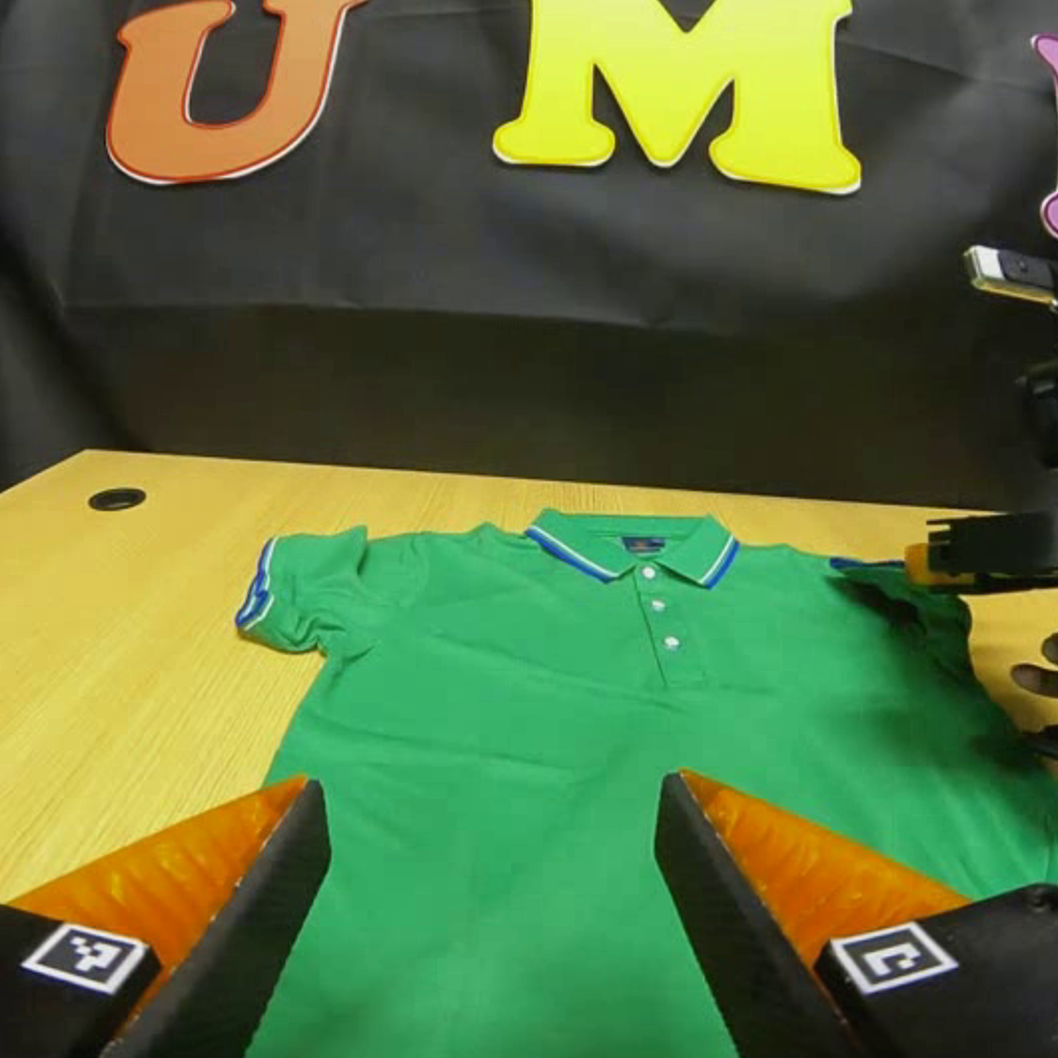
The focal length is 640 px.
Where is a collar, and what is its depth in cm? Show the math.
Position in the image: (577, 537)
Edges: (537, 544), (734, 554)
Size in the image = sqrt((734 - 537)^2 + (554 - 544)^2) = 197 px
Actual size ≈ 15.6 cm
Distance = focal length * actual size / size in the image = 640 * 15.6 / 197 = 50.7 cm
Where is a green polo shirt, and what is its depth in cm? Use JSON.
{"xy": [585, 651], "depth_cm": 36.7}
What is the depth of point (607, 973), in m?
0.16
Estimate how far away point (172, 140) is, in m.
0.48
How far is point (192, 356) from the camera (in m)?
0.59
